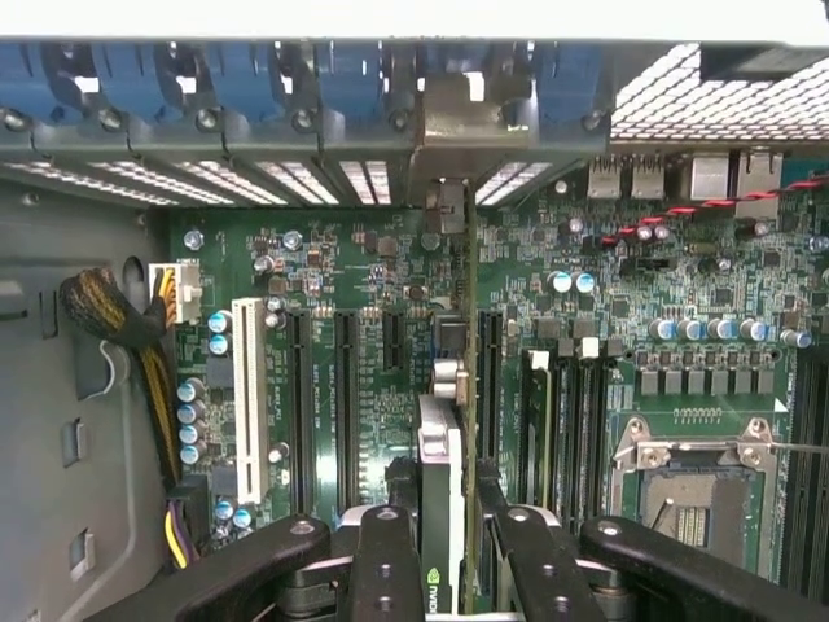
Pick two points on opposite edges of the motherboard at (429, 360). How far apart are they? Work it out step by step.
Physical size: about 27.6 cm
Endpoints: (176, 344), (794, 383)
Size in pixels = sqrt((794 - 176)^2 + (383 - 344)^2) = 619 px
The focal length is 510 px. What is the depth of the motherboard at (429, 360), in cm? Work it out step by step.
Depth = focal length * physical size / size in pixels = 510 * 27.6 / 619 = 22.7 cm
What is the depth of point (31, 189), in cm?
14.4
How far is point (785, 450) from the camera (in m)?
0.230
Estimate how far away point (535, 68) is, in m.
0.096
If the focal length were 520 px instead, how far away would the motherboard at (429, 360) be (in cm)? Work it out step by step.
Depth = focal length * physical size / size in pixels = 520 * 27.6 / 619 = 23.2 cm
